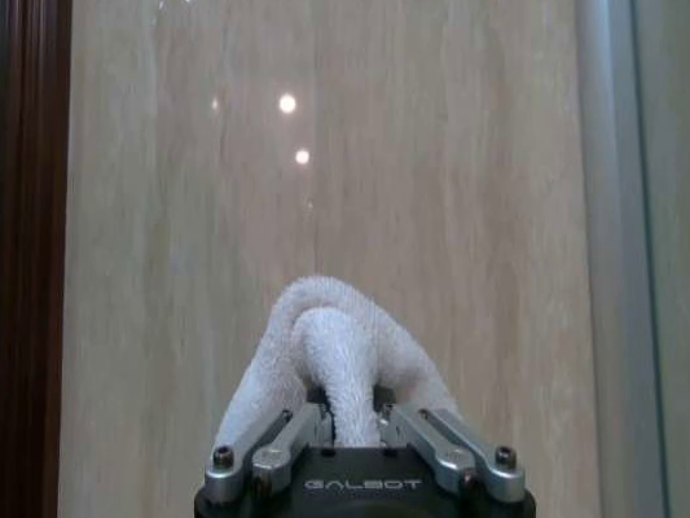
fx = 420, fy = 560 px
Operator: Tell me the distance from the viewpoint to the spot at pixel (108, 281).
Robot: Roughly 355 mm.
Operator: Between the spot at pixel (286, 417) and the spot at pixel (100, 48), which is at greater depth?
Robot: The spot at pixel (100, 48).
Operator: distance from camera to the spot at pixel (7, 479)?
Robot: Roughly 321 mm.
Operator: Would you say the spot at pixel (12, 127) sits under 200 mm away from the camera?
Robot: No.
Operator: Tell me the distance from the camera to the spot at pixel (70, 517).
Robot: Roughly 337 mm.
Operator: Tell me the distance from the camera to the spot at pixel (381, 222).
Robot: Roughly 371 mm.
